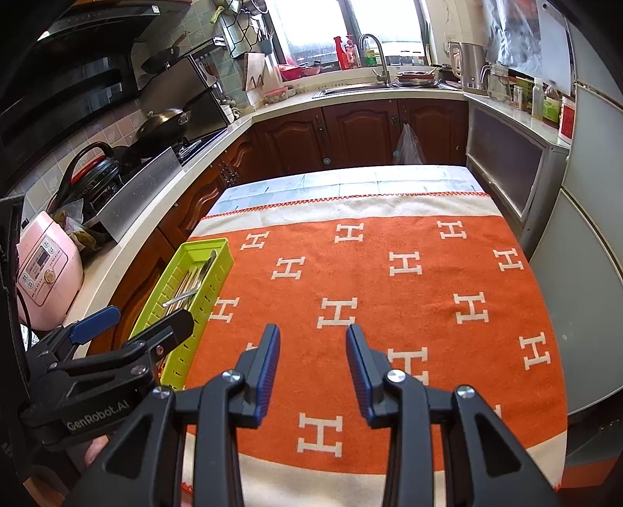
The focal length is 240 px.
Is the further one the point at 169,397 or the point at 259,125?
the point at 259,125

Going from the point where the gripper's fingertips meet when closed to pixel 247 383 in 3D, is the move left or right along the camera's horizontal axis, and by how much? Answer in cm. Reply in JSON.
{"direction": "left", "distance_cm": 2.5}

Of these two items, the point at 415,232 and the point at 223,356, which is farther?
the point at 415,232

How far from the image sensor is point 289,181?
0.57m

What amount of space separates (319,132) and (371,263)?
3.165ft

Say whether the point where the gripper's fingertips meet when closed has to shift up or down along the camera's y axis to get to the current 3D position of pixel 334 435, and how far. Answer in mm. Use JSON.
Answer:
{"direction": "down", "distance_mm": 131}

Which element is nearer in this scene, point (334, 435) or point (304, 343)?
point (334, 435)

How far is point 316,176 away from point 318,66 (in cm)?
127.4

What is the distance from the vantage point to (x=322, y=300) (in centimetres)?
31.3

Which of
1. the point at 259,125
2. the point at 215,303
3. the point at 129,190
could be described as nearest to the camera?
the point at 215,303

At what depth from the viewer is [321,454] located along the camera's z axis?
0.18m

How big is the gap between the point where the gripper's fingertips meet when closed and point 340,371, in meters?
0.14

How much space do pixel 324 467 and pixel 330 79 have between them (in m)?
1.77

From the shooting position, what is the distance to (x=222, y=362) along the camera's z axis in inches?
11.10

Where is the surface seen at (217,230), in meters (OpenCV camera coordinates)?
(-0.212, -0.086, 0.495)

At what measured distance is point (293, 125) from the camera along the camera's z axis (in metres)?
1.02

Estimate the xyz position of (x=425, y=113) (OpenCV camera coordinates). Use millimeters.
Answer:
(541, -745, 869)

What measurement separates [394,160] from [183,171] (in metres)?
0.98

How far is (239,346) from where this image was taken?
0.29 metres

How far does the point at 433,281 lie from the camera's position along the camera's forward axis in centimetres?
29.0

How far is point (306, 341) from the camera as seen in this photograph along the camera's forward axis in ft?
0.92

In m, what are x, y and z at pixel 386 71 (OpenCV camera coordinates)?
(0.445, -1.189, 1.021)

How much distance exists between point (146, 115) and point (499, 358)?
1.61 meters

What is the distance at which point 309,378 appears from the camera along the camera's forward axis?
0.25 meters

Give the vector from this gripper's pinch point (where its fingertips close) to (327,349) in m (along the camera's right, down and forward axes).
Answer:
(0.016, 0.057, 0.137)

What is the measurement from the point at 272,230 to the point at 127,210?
1.252 feet

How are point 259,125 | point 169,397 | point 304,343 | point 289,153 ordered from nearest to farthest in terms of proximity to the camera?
point 169,397
point 304,343
point 259,125
point 289,153
